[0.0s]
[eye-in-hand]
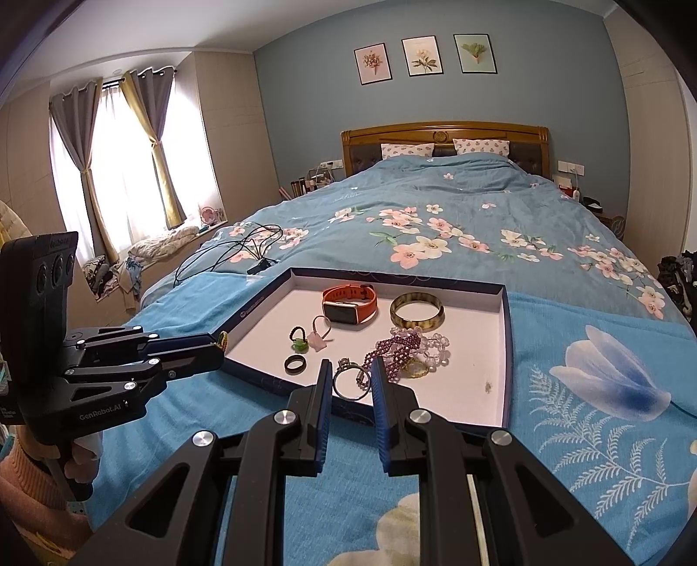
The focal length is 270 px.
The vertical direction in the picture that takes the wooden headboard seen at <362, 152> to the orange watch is down.
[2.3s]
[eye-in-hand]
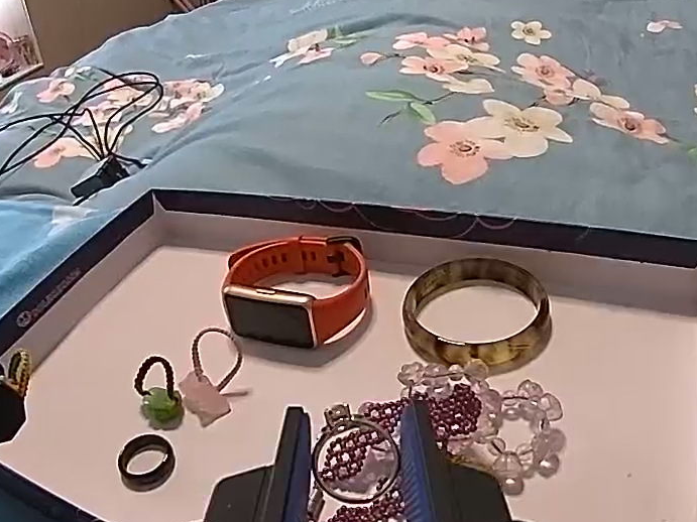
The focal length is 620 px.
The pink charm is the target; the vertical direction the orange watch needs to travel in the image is down.
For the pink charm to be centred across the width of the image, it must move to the right.
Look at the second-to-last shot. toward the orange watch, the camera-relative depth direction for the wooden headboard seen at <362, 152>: closer
